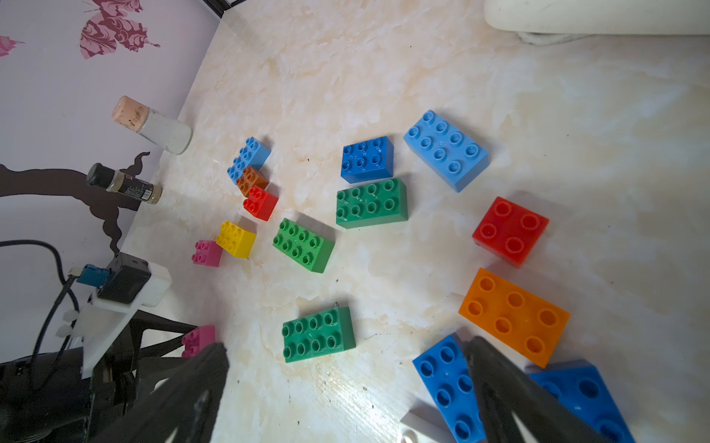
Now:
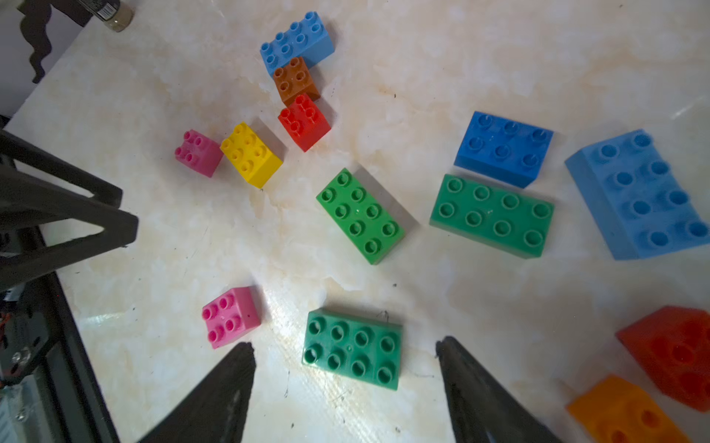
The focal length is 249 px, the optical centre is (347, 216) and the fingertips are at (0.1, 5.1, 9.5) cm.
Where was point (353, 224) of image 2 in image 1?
[294, 250]
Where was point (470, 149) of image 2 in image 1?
[345, 170]
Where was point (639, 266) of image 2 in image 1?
[472, 189]
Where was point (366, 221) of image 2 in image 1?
[301, 244]
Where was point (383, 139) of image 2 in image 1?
[308, 189]
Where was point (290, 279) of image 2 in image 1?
[275, 311]
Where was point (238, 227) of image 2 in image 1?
[239, 292]
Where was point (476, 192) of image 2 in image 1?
[353, 193]
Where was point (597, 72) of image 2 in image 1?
[411, 87]
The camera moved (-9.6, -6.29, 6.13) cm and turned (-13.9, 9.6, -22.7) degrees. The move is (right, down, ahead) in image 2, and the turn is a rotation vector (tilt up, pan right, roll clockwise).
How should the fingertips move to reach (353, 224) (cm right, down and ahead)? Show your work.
In image 1: (294, 250)
Lens distortion: small
Without the rotation = (294, 250) rotated by (13.9, -9.6, 22.7) degrees = (251, 158)
Parallax in x = 251 - 353 = -102 px
Pixels from centre = 251 - 347 = -96 px
Depth = (focal length × move right - pixels from centre × move ahead) / parallax = (249 × (-9.6) - (-96) × 6.13) / (-102) = (-2390.4 - (-588.48)) / (-102) = -1801.92 / (-102) = 17.7 cm
Right of the camera = (x - centre x) × depth / focal length = (353 - 347) × 17.7 / 249 = 0.4 cm
Down from the camera = (y - centre y) × depth / focal length = (224 - 216) × 17.7 / 249 = 0.6 cm
From the fingertips = (right, down, depth) - fingertips = (0.4, 0.6, 17.7) - (0.1, 5.1, 9.5) = (0.3, -4.5, 8.2) cm
Between the fingers? no
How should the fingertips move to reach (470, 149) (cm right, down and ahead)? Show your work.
In image 1: (345, 170)
Lens distortion: small
Without the rotation = (345, 170) rotated by (13.9, -9.6, 22.7) degrees = (334, 99)
Parallax in x = 334 - 470 = -136 px
Pixels from centre = 334 - 347 = -13 px
Depth = (focal length × move right - pixels from centre × move ahead) / parallax = (249 × (-9.6) - (-13) × 6.13) / (-136) = (-2390.4 - (-79.69)) / (-136) = -2310.71 / (-136) = 17.0 cm
Right of the camera ≈ 8.4 cm
Down from the camera ≈ -4.2 cm
From the fingertips = (right, down, depth) - fingertips = (8.4, -4.2, 17.0) - (0.1, 5.1, 9.5) = (8.3, -9.3, 7.5) cm
Between the fingers? no
